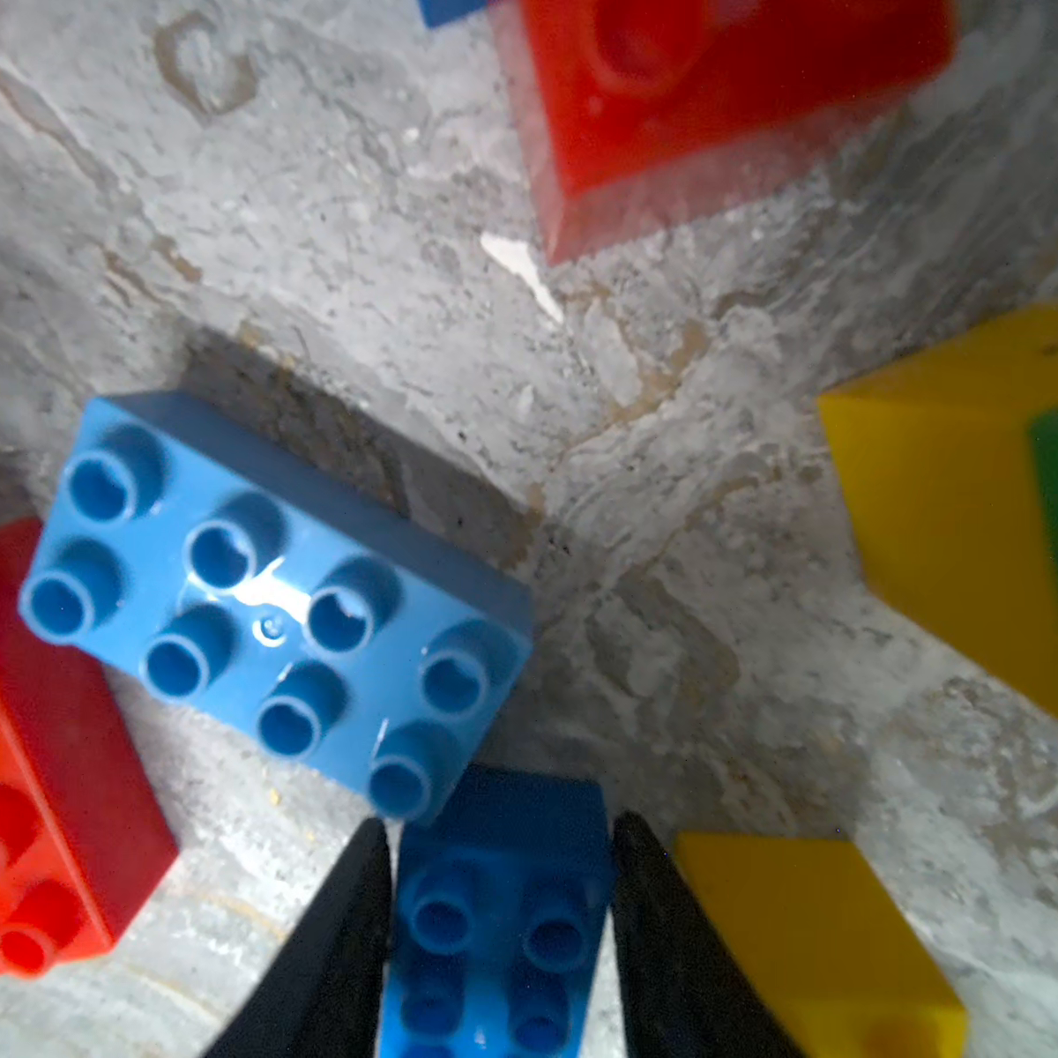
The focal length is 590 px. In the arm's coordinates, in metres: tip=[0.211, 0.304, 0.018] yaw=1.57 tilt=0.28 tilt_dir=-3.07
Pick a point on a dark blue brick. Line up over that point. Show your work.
Dark blue brick: at (495, 935)
Going straight down, the gripper lands at: (509, 856)
Error right in the picture ≈ -0.002 m
Error up in the picture ≈ -0.004 m
Picture right, in the arm's axes = (cos(yaw), sin(yaw)) = (cos(1.57), sin(1.57)) = (0.001, 1.000)
Picture up, in the arm's axes = (-sin(yaw), cos(yaw)) = (-1.000, 0.001)
Move = error right * picture right + error up * picture up = -0.002 * (0.001, 1.000) + (-0.004) * (-1.000, 0.001) = (0.004, -0.002) m
New position = tip + move = (0.211, 0.304) + (0.004, -0.002) = (0.215, 0.302) m
Length of the move = sqrt(0.004^2 + (-0.002)^2) = 0.004 m
Already lined up (within 0.02 m)? 0.004 < 0.02, so yes
